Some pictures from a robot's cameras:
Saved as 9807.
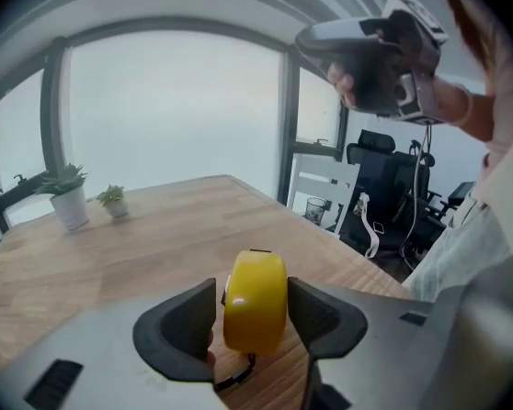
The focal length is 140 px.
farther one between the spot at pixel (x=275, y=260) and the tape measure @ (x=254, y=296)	the spot at pixel (x=275, y=260)
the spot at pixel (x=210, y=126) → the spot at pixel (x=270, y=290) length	1.026 m
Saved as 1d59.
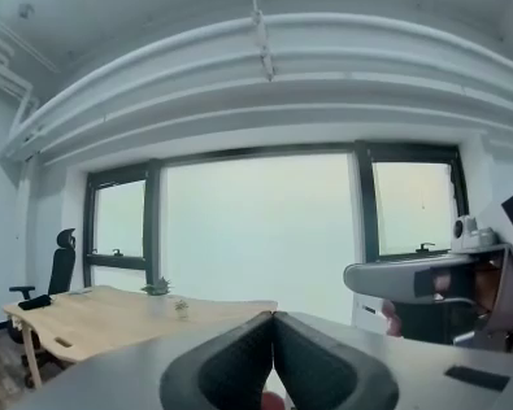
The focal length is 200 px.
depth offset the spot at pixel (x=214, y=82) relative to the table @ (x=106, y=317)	0.331 m
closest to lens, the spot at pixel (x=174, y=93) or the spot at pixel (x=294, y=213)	the spot at pixel (x=174, y=93)
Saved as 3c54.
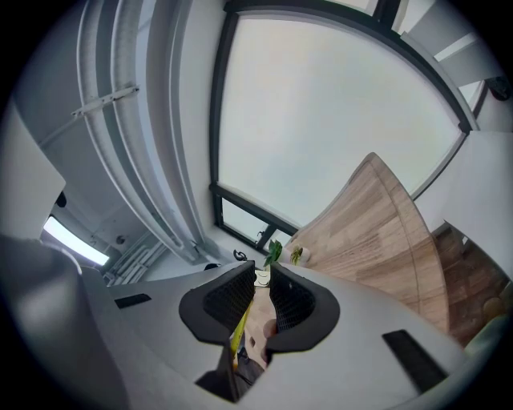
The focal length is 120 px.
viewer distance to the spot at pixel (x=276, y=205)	1.308 m
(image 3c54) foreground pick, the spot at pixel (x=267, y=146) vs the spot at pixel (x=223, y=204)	the spot at pixel (x=267, y=146)
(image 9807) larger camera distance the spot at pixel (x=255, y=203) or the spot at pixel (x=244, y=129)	the spot at pixel (x=244, y=129)
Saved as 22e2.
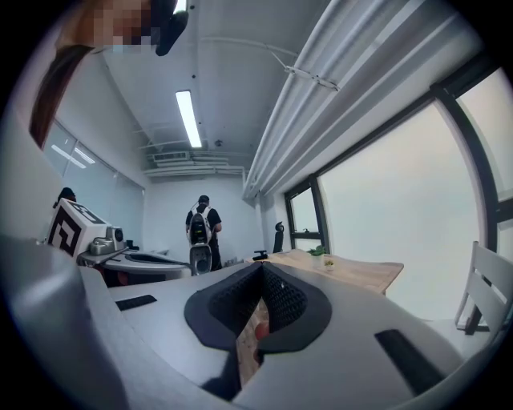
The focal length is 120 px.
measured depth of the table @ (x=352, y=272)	0.604 m
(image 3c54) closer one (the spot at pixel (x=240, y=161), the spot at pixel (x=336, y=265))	the spot at pixel (x=336, y=265)
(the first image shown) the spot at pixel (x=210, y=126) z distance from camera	0.851 m
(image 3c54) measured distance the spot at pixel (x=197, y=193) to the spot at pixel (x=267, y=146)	0.900 m
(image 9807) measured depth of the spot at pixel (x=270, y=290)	0.073 m
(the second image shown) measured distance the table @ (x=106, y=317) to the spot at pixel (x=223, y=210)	1.043 m
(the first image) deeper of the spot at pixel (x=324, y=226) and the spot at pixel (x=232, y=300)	the spot at pixel (x=324, y=226)
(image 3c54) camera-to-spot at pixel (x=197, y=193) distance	1.238 m
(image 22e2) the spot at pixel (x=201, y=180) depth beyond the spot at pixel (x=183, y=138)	0.862 m
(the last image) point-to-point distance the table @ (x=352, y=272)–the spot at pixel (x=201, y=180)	3.763 m
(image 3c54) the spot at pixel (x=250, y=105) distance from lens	0.724 m
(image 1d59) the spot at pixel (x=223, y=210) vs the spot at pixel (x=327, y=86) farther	the spot at pixel (x=223, y=210)
